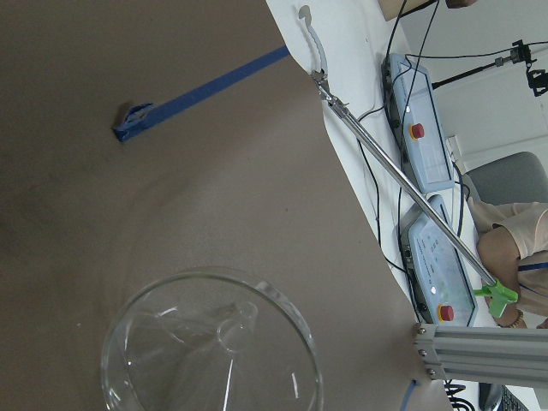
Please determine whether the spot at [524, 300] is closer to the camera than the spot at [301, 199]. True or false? False
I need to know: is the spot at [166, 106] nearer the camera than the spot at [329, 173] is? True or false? True
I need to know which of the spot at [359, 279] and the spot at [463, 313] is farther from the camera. The spot at [463, 313]
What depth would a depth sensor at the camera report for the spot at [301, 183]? 37.6 cm
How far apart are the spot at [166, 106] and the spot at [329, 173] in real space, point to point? 19.4 cm
